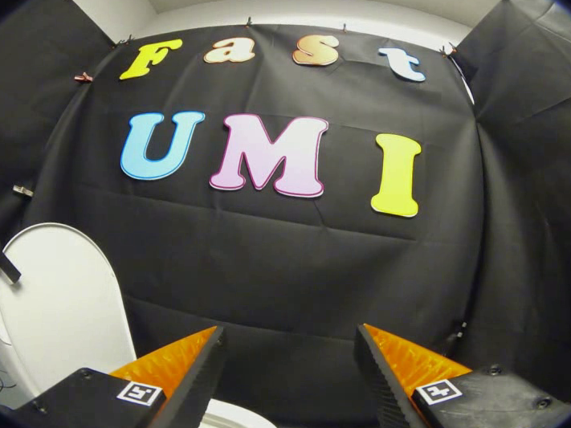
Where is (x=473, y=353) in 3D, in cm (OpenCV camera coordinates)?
(79.9, 67.6, 75.0)

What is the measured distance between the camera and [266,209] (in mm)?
816

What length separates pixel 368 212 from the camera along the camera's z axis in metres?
0.865

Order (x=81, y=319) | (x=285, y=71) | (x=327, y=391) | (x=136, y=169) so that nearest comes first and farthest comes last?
1. (x=81, y=319)
2. (x=327, y=391)
3. (x=136, y=169)
4. (x=285, y=71)

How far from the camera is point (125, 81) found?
3.235 feet

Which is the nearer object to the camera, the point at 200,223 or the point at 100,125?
the point at 200,223

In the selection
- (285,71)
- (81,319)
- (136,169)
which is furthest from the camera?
(285,71)

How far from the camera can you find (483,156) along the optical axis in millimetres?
939

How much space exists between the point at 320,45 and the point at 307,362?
150.5cm

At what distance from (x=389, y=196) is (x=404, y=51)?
39.96 inches

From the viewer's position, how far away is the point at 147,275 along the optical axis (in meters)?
0.732

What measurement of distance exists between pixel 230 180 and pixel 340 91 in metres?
0.627

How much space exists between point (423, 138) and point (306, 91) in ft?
1.749

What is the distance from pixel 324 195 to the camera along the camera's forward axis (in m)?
0.854

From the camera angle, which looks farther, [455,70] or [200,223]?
[455,70]

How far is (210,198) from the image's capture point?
0.807 metres

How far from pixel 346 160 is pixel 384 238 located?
341mm

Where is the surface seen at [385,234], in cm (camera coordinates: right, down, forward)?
(34.1, 7.7, 85.6)

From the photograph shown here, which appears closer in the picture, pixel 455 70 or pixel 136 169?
pixel 136 169

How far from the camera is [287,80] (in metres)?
0.958

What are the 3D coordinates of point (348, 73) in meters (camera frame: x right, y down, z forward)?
(0.272, -0.726, 1.000)

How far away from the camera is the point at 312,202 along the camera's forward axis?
0.843 m

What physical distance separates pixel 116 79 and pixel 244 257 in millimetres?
1256
